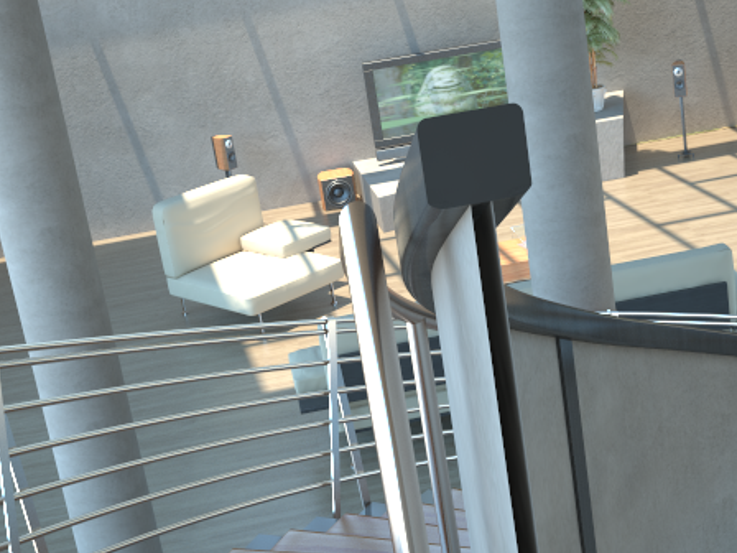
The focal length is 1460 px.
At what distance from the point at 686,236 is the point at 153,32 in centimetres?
569

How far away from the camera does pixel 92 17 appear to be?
567 inches

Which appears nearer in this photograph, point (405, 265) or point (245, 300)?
point (405, 265)

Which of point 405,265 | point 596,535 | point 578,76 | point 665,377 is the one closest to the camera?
point 405,265

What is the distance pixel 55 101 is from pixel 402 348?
3.28 meters

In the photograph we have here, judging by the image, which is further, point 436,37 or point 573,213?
point 436,37

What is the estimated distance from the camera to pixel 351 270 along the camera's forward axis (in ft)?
5.23

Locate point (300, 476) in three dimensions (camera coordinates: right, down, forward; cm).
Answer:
(-42, 124, 909)

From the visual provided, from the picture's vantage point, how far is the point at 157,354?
1158cm

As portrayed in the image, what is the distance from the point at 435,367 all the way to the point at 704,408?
13.7 ft

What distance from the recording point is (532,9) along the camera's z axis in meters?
6.28

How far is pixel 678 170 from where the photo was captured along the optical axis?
14.2 metres

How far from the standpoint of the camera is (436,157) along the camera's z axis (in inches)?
54.3

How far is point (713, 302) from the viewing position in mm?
9065

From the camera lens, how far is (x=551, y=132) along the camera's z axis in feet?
21.1

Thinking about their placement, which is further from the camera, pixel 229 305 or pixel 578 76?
pixel 229 305

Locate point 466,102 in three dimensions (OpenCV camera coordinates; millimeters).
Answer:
(989, -1749, 14668)

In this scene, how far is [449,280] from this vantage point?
66.2 inches

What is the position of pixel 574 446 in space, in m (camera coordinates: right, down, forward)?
(0.55, 0.45, 3.84)

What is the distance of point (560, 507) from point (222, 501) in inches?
215

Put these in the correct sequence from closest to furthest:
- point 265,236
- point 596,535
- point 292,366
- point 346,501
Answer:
point 596,535, point 292,366, point 346,501, point 265,236

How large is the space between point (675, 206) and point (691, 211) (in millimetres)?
248

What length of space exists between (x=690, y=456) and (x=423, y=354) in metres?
2.21
